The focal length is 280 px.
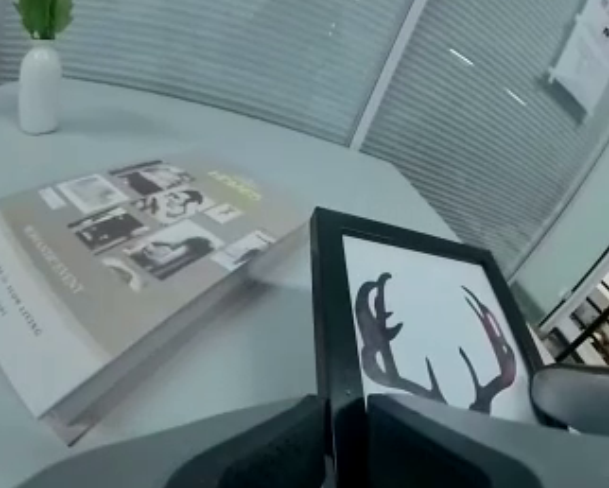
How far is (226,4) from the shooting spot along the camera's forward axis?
1.784 ft

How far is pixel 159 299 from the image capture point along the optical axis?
145 millimetres

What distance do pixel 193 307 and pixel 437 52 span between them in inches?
33.26

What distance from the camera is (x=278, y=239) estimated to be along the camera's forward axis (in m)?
0.23

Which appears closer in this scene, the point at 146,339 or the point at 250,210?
the point at 146,339

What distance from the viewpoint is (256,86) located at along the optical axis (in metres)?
0.66

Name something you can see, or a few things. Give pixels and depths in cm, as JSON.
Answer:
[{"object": "magazine", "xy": [108, 261], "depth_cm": 15.3}]

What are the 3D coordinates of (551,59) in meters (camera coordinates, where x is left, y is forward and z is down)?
(-0.779, 0.640, -0.628)

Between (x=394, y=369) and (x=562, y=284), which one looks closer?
(x=394, y=369)

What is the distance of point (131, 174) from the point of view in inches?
9.29

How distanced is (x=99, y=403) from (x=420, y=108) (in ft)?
2.90

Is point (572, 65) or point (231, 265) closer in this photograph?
point (231, 265)

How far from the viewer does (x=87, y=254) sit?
0.497 feet

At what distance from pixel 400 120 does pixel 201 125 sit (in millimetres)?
531

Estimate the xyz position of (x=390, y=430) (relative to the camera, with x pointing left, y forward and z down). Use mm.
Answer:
(-26, 78, 60)

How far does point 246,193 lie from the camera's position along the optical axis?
0.891 feet

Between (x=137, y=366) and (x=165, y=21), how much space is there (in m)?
0.74

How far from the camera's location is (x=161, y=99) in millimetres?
607
